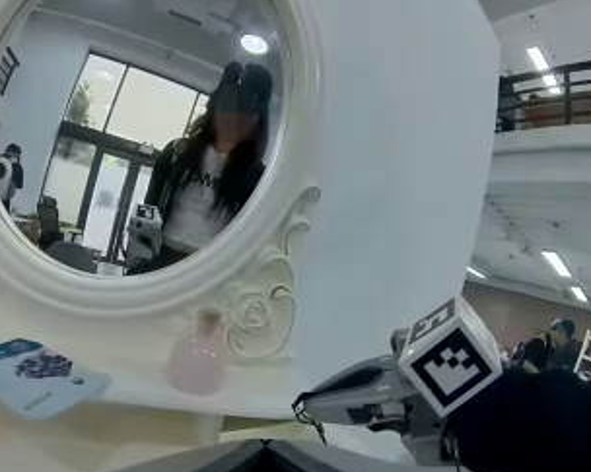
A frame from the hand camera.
**Question:** how about the spot at (277,80), is it farther than 11 inches from the camera
Options: No | Yes
**Answer:** Yes

**Question:** Check whether the distance from the camera to the spot at (422,117) exceeds 40 inches.
Options: Yes | No
**Answer:** No

**Question:** Which lies at a shorter distance from the camera: the spot at (504,144) or the spot at (442,403)?
Options: the spot at (504,144) | the spot at (442,403)
**Answer:** the spot at (442,403)

**Question:** What's nearer the camera in this picture, the spot at (199,28) or the spot at (34,158)?
Options: the spot at (34,158) | the spot at (199,28)
**Answer:** the spot at (34,158)

**Question:** How distant is the spot at (277,80) from the spot at (422,117)?
Options: 7.8 inches | 14.5 inches
**Answer:** 14.5 inches

**Question:** Find the depth of the spot at (298,162).
Options: 84.1 inches | 8.8 inches | 39.7 inches | 18.7 inches
**Answer:** 18.7 inches

